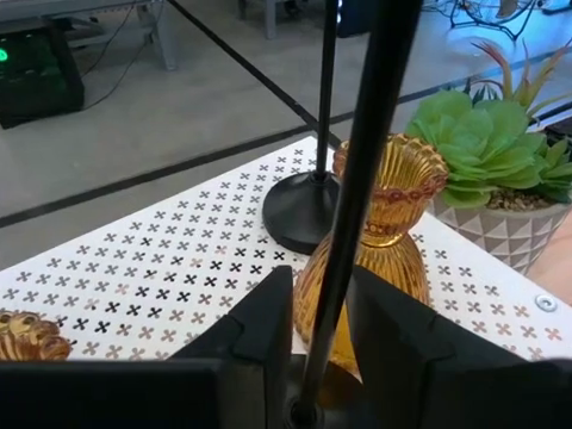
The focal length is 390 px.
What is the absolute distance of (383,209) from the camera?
129mm

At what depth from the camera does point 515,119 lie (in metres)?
0.274

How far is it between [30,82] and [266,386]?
2724mm

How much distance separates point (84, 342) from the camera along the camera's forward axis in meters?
0.184

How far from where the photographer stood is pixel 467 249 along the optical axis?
0.730 ft

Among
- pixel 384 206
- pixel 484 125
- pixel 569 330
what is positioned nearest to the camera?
pixel 384 206

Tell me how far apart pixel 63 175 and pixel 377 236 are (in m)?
2.162

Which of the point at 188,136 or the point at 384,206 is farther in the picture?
the point at 188,136

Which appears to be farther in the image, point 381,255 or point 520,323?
point 520,323

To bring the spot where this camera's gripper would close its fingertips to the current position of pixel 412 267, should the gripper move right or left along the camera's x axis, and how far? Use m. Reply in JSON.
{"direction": "right", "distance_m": 0.040}

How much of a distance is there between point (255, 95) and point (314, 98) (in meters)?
0.381

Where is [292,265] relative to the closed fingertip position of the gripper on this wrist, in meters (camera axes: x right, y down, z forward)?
(-0.006, 0.008, 0.107)

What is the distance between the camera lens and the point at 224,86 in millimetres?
2622

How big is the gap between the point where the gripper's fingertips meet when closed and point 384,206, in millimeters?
37

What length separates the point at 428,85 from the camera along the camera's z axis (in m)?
2.571

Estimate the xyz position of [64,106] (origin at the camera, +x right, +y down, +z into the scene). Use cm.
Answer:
(-136.1, -66.4, 236.3)

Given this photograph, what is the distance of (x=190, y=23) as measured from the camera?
138.34 inches

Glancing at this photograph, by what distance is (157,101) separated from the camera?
2477 mm

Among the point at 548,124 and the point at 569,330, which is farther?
the point at 548,124

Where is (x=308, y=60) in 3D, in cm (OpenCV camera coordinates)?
(16.5, -115.9, 290.2)

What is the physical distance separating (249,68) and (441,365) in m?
2.976

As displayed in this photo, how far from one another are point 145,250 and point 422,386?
0.640 feet

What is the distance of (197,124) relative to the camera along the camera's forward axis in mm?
2271

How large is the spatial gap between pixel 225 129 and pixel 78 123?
0.902 meters

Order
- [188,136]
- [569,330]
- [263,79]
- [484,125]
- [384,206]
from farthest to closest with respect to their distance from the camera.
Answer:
1. [263,79]
2. [188,136]
3. [484,125]
4. [569,330]
5. [384,206]

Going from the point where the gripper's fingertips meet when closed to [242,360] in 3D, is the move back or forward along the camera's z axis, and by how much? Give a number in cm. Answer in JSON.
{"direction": "back", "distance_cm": 5.3}

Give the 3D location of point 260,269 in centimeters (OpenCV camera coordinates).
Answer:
(-1.4, 3.1, 21.5)
